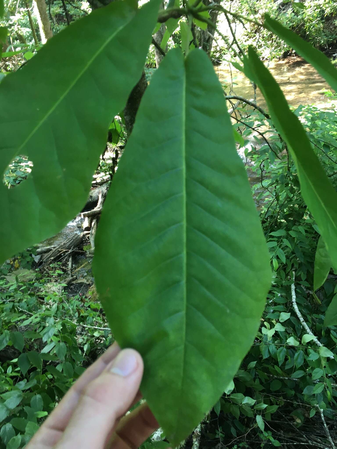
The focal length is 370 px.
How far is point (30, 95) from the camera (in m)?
0.23
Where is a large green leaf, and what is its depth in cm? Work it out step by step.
Location: (182, 245)
Edge pixels: (177, 49), (185, 437)
Span in the image = sqrt((185 - 177)**2 + (437 - 49)**2) = 388 px
Actual span ~ 23.0 cm
Depth = focal length * actual span / span in the image = 370 * 23.0 / 388 = 21.9 cm
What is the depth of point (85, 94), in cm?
23.0
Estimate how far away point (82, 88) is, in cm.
23.1
